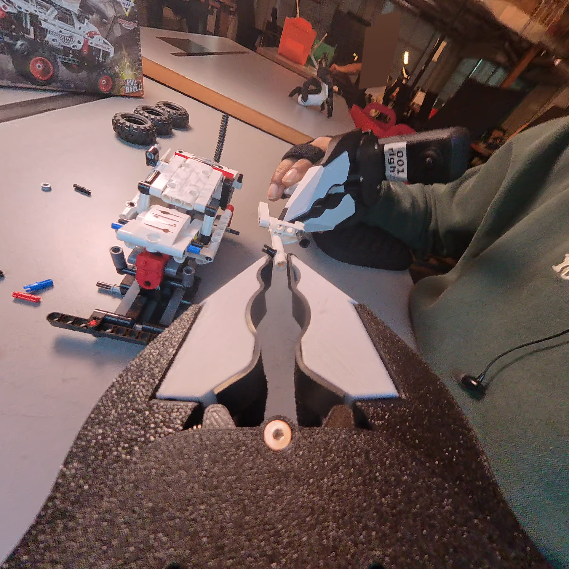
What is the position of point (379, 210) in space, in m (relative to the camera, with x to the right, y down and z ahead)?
(0.144, -0.113, 0.364)

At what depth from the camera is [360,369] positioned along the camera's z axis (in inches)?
2.80

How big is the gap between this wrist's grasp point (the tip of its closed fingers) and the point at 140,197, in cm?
12.0

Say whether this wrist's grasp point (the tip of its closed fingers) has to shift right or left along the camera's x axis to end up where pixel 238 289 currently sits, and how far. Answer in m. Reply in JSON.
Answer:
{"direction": "left", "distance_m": 0.021}

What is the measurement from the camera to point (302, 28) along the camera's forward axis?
2273mm

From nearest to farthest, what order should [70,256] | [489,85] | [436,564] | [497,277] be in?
1. [436,564]
2. [70,256]
3. [497,277]
4. [489,85]

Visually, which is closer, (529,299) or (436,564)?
(436,564)

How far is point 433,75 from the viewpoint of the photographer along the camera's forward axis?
14.869 feet

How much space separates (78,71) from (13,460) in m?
0.526

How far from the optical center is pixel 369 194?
0.268 m

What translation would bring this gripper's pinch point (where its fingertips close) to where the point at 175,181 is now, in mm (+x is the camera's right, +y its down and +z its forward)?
(-85, -66, 33)

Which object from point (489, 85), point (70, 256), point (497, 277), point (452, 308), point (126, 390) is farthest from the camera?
point (489, 85)

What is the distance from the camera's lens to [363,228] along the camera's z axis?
39.2 cm

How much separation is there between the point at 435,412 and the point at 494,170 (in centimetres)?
38.6

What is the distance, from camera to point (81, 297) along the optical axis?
18.7 centimetres

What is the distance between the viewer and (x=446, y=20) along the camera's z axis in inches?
161.65

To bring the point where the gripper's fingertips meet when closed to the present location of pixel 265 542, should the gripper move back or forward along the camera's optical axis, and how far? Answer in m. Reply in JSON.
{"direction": "back", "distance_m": 0.114}

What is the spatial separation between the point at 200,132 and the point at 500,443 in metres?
0.602

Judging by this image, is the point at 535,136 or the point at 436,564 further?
the point at 535,136

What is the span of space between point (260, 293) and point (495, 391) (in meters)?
0.229

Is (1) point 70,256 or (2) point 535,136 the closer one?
(1) point 70,256

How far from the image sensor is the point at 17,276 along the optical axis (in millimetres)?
180

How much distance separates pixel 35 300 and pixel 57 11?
1.411 feet

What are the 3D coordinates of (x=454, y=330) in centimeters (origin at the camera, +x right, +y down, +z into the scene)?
(18.0, 4.9, 25.4)

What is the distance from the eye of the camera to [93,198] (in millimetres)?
258

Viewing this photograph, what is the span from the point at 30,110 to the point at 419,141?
0.485 meters

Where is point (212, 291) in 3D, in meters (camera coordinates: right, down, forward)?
(-0.071, 0.007, 0.234)
